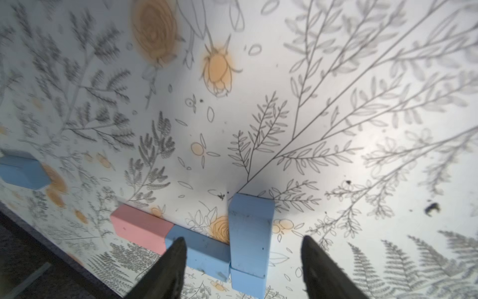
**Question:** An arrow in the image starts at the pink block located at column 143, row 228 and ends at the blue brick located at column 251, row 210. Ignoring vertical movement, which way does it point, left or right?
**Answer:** Right.

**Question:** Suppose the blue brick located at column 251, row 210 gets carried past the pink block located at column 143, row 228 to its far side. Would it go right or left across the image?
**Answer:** Left.

